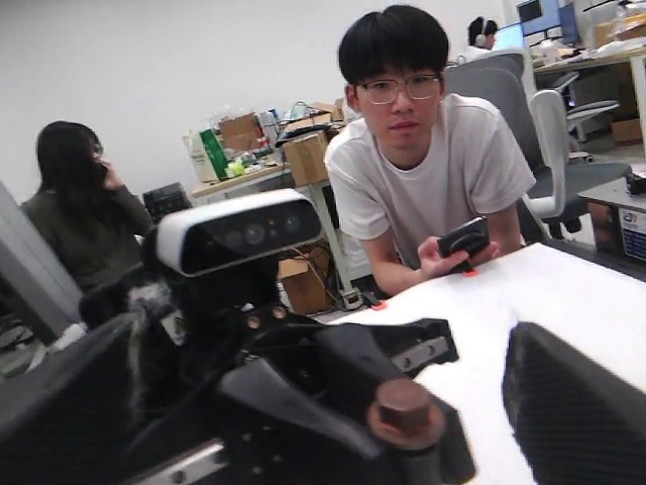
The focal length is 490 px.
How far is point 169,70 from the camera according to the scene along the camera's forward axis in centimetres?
308.3

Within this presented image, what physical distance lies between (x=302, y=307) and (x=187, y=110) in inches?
66.90

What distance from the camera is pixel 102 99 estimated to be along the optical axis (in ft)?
10.00

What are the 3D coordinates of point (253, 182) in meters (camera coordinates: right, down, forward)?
(-0.380, -0.190, 2.355)

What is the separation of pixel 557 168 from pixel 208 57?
97.42 inches

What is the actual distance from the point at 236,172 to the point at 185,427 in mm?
2337

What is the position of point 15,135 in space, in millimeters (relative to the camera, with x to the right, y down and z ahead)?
(-1922, -521, 2995)

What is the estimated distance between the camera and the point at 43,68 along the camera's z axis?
295.2 centimetres

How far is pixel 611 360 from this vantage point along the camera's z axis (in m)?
0.45

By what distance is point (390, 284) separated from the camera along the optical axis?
923 millimetres

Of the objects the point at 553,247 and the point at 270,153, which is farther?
the point at 270,153

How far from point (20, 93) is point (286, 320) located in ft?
11.19

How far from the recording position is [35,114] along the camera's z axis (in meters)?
2.99

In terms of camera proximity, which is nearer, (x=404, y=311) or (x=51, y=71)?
(x=404, y=311)

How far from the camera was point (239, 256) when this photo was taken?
0.22 metres

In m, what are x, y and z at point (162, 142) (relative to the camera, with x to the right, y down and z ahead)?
(-1.101, -0.508, 3.168)

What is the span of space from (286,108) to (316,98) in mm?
217

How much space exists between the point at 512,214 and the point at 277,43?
2574 mm

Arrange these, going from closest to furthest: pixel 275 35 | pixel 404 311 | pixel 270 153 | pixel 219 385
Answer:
pixel 219 385
pixel 404 311
pixel 270 153
pixel 275 35

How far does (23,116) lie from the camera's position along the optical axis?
298.4 cm

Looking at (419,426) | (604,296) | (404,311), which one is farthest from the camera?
(404,311)

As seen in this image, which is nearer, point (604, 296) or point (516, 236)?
point (604, 296)

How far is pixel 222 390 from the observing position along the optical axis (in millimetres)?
166
